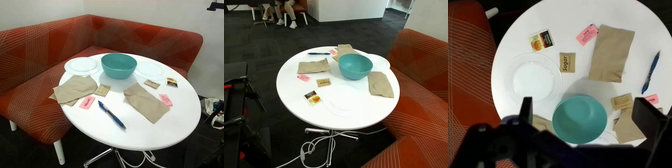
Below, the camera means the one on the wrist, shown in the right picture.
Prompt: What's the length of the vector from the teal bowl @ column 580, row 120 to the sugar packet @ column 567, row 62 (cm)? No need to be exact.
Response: It comes to 21 cm.

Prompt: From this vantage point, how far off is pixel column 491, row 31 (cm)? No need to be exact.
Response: Close to 86 cm.

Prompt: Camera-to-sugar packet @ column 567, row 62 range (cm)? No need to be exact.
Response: Roughly 57 cm.

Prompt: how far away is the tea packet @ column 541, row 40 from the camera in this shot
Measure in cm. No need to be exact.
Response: Maybe 55 cm.

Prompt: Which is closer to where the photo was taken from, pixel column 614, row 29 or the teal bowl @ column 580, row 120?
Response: Going with pixel column 614, row 29.

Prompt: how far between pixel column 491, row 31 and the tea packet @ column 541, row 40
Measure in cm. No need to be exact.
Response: Approximately 43 cm.

